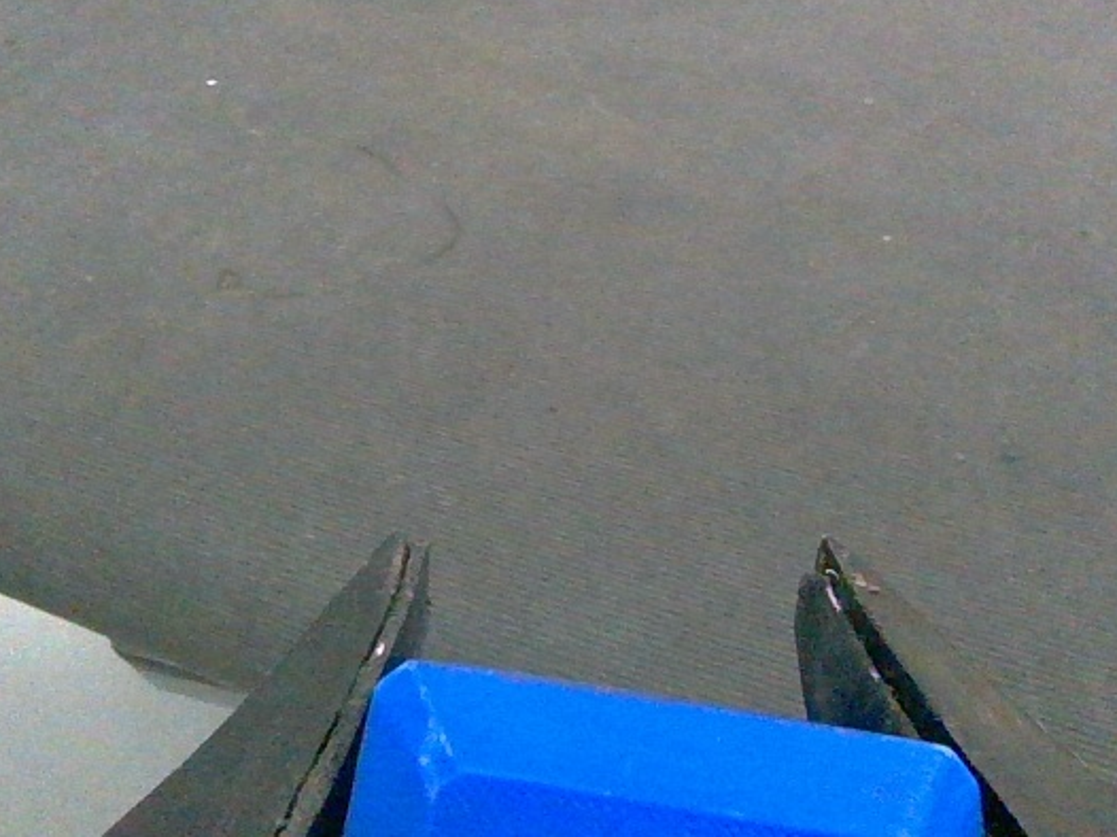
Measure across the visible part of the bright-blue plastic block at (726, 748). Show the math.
True size ≈ 4.6 cm
Opposite edges: (362, 748), (943, 748)
Size in the image = 943 − 362 = 581 px
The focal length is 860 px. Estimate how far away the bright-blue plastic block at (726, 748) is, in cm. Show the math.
Depth = focal length × true size / size in the image = 860 × 4.6 / 581 = 6.8 cm
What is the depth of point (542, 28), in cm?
51.8
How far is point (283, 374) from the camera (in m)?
0.346
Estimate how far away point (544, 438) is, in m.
0.317
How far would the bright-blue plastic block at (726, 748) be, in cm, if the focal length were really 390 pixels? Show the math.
Depth = focal length × true size / size in the image = 390 × 4.6 / 581 = 3.1 cm
